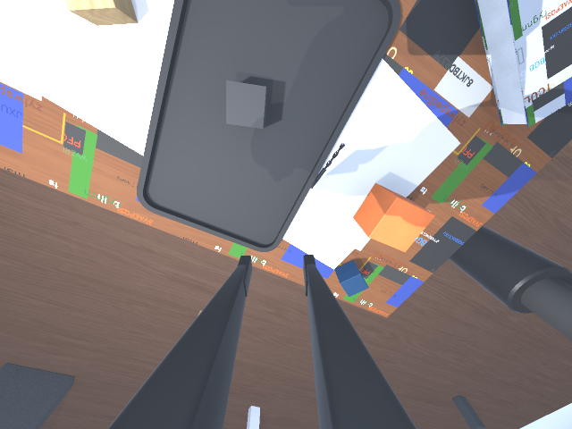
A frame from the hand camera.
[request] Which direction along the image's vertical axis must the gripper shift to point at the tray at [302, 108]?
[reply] Up.
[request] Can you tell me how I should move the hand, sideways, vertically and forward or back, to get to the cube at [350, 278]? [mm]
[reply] 87 mm right, 100 mm down, 90 mm forward.
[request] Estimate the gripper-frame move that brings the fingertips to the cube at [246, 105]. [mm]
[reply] 27 mm left, 92 mm up, 84 mm forward.
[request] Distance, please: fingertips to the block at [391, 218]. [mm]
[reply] 132 mm.
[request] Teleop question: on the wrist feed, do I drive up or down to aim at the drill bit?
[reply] Up.
